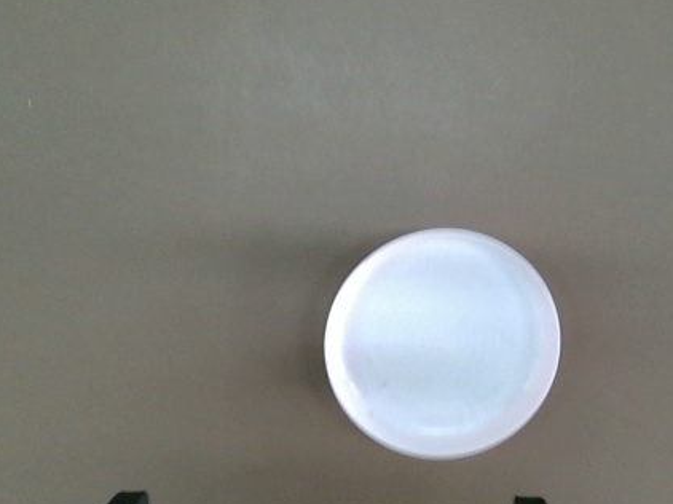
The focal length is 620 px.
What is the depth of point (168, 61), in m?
0.46
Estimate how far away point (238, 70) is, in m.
0.46
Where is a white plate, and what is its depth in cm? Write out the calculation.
Location: (442, 338)
Opposite edges: (360, 427), (525, 261)
Span in pixels = √((525 - 360)² + (427 - 261)²) = 234 px
Actual span ≈ 18.8 cm
Distance from the camera = focal length · actual span / span in pixels = 620 · 18.8 / 234 = 49.8 cm
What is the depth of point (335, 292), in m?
0.50
